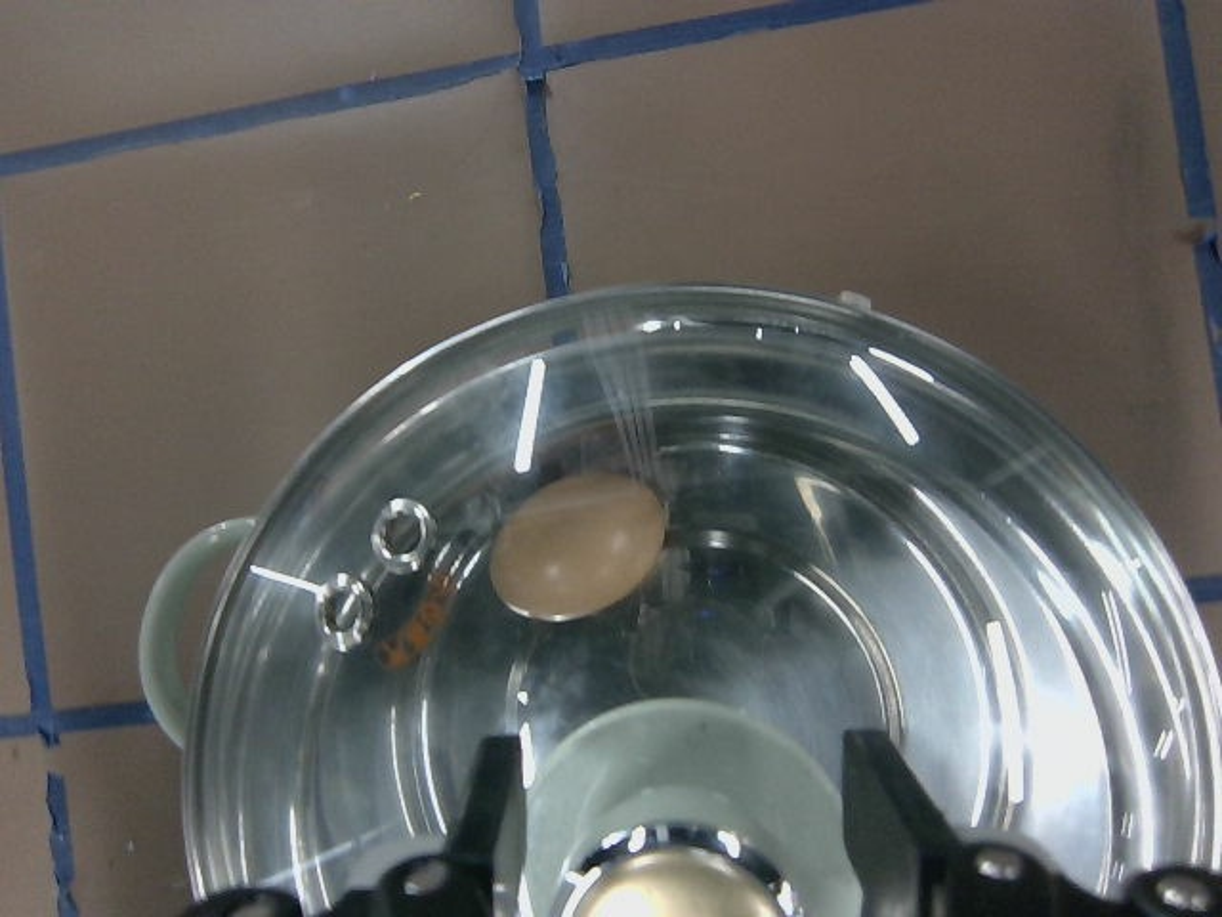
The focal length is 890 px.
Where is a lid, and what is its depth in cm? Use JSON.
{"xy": [917, 535], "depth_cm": 25.7}
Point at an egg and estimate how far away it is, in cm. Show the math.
Location: (579, 543)
Opposite edges: (495, 587), (661, 504)
Span in the image = sqrt((661 - 495)^2 + (587 - 504)^2) = 186 px
Physical span ≈ 5.8 cm
Distance = focal length * physical span / span in the image = 890 * 5.8 / 186 = 27.8 cm
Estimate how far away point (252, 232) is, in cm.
36.7
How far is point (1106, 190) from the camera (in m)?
0.330
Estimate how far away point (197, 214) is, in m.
0.370
